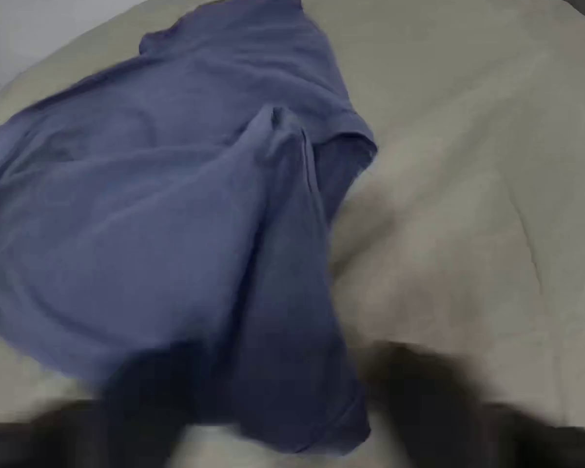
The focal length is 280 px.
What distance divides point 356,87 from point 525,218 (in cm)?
14.2

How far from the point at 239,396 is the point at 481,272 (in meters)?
0.146

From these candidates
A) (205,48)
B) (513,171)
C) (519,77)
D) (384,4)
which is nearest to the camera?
(513,171)

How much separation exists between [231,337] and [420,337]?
109 mm

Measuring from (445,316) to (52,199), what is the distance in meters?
0.349

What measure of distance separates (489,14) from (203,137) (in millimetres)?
389

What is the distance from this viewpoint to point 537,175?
12.8 cm

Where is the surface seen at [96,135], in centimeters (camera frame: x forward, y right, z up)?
(19.8, -17.7, 8.7)

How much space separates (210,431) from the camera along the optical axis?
13.4cm

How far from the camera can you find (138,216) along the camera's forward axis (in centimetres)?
19.4

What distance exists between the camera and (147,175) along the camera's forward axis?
21.5 centimetres

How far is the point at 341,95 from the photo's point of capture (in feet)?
0.568

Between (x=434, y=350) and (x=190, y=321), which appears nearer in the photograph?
(x=434, y=350)

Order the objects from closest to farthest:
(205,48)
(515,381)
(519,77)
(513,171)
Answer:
(515,381), (513,171), (519,77), (205,48)

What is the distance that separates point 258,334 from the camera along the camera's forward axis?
0.509 ft

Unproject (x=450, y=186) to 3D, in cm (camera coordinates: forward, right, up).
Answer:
(13.5, 8.7, 2.5)

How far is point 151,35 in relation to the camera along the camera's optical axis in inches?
10.17

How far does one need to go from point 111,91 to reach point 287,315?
11.34 inches

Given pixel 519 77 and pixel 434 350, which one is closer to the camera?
pixel 434 350

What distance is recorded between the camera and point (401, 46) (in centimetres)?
19.9

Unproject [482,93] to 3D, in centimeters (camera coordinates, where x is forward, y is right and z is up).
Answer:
(16.2, 14.7, 10.7)

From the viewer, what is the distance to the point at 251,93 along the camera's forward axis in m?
0.181
